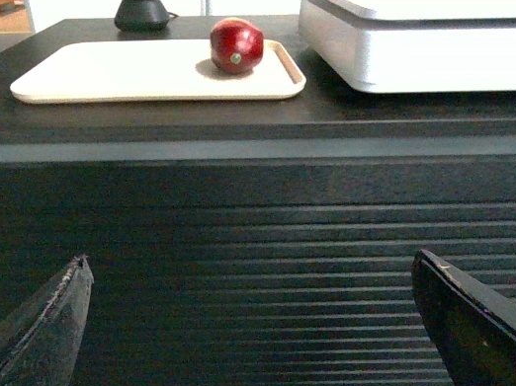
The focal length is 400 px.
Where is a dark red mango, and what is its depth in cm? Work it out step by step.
Pixel: (235, 46)
Endpoints: (237, 19), (237, 74)
Size in pixels = 74 - 19 = 55 px
Physical size ≈ 6.4 cm
Depth = focal length × physical size / size in pixels = 400 × 6.4 / 55 = 46.5 cm
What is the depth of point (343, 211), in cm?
38.0
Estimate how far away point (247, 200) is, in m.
0.37
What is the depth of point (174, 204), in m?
0.38
